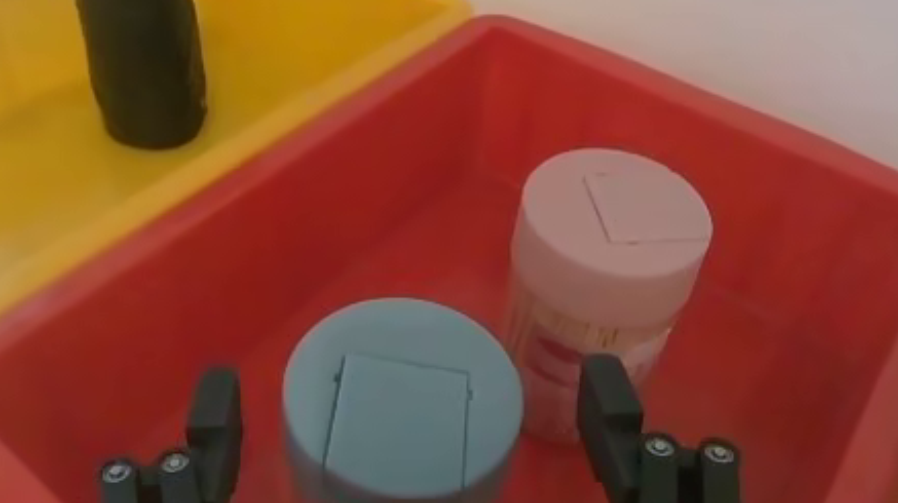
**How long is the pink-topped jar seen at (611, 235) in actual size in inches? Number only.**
3.5

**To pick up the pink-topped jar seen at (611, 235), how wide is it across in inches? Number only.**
1.6

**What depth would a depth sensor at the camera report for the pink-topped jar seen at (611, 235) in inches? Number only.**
8.0

